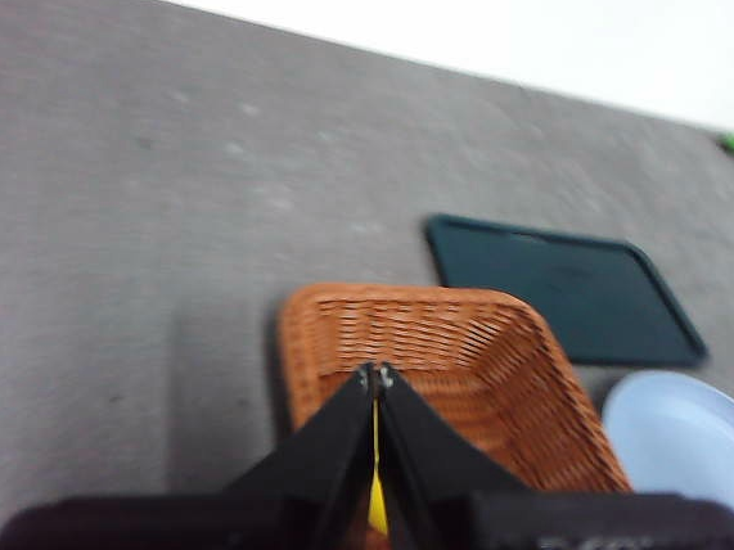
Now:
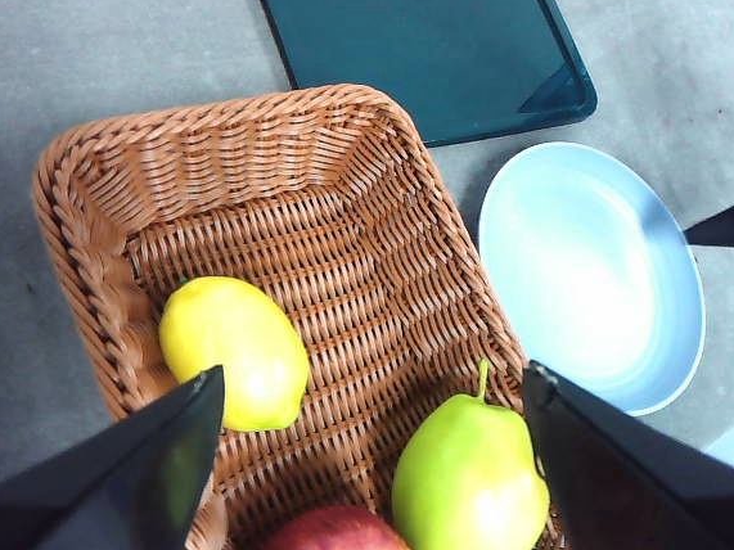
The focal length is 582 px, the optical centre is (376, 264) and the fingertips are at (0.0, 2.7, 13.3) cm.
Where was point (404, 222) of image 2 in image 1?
[537, 404]
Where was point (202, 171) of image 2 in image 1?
[380, 335]
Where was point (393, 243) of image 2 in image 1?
[527, 422]
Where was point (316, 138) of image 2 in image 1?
[466, 327]
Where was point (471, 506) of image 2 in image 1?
out of view
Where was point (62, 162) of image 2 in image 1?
[300, 302]
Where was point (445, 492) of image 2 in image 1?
out of view
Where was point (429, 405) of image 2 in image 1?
out of view
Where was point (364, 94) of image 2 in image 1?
[506, 298]
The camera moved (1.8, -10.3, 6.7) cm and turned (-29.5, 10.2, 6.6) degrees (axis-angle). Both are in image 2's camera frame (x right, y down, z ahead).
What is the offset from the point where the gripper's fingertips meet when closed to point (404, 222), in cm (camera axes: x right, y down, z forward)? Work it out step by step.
Match in image 1: (537, 404)
Lens distortion: small
With the camera's turn undone = (537, 404) rotated by (29.5, -10.2, -6.6) degrees = (427, 84)
Disparity in y = 84 - 222 = -138 px
Pixels from centre = 84 - 264 = -180 px
Depth = (focal length * move down - pixels from centre * move ahead) / disparity = (582 * (-10.3) - (-180) * 6.7) / (-138) = (-5994.6 - (-1206)) / (-138) = -4788.6 / (-138) = 34.7 cm
Right of the camera = (x - centre x) * depth / focal length = (404 - 376) * 34.7 / 582 = 1.7 cm
Down from the camera = (y - centre y) * depth / focal length = (222 - 264) * 34.7 / 582 = -2.5 cm
Offset = (right, down, depth) - fingertips = (1.7, -2.5, 34.7) - (0.0, 2.7, 13.3) = (1.7, -5.2, 21.4) cm
Between the fingers? no
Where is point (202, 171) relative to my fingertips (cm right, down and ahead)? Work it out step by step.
Match in image 1: (380, 335)
Lens distortion: small
With the camera's turn undone = (380, 335) rotated by (29.5, -10.2, -6.6) degrees = (260, 26)
Disparity in y = 26 - 171 = -145 px
Pixels from centre = 26 - 264 = -238 px
Depth = (focal length * move down - pixels from centre * move ahead) / disparity = (582 * (-10.3) - (-238) * 6.7) / (-145) = (-5994.6 - (-1594.6)) / (-145) = -4400 / (-145) = 30.3 cm
Right of the camera = (x - centre x) * depth / focal length = (202 - 376) * 30.3 / 582 = -9.1 cm
Down from the camera = (y - centre y) * depth / focal length = (171 - 264) * 30.3 / 582 = -4.8 cm
Offset = (right, down, depth) - fingertips = (-9.1, -4.8, 30.3) - (0.0, 2.7, 13.3) = (-9.1, -7.5, 17.0) cm
Between the fingers? no
